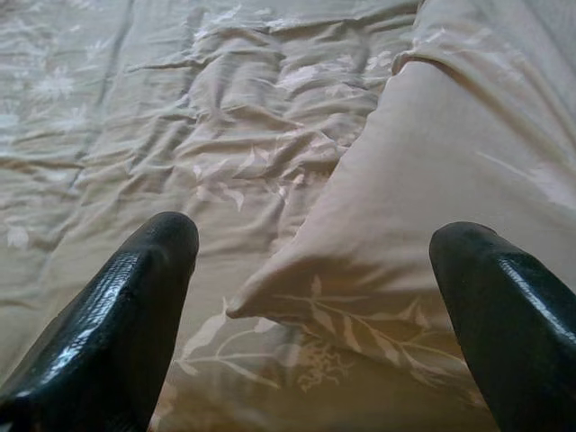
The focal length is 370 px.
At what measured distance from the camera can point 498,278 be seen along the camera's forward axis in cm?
7.2

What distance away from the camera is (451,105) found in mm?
359

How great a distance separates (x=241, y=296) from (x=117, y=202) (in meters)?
0.235

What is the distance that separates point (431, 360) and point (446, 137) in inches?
7.82

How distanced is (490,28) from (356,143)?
21.8cm

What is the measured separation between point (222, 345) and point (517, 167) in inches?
12.38

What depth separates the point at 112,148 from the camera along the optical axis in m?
0.512

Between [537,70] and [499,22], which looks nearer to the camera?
[537,70]

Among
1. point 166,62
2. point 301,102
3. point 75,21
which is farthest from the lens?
point 75,21

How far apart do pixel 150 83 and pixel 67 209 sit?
24.9 cm

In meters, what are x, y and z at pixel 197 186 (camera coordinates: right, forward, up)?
(-0.116, 0.463, 0.038)

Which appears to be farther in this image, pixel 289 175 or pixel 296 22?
pixel 296 22

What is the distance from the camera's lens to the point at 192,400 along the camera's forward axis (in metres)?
0.341

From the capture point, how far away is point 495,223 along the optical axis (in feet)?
0.907

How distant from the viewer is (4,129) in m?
0.554

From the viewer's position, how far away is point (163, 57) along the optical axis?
2.022 feet

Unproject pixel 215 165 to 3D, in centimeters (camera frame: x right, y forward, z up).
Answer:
(-9.6, 47.9, 6.7)

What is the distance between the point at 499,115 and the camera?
0.340 metres

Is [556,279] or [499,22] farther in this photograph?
[499,22]

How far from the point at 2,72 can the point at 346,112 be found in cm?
60.8

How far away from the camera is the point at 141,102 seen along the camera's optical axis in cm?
56.2

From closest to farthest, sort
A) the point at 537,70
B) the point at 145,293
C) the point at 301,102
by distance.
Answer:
the point at 145,293 → the point at 537,70 → the point at 301,102

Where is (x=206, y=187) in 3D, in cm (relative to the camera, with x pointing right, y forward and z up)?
(-10.4, 46.1, 3.6)
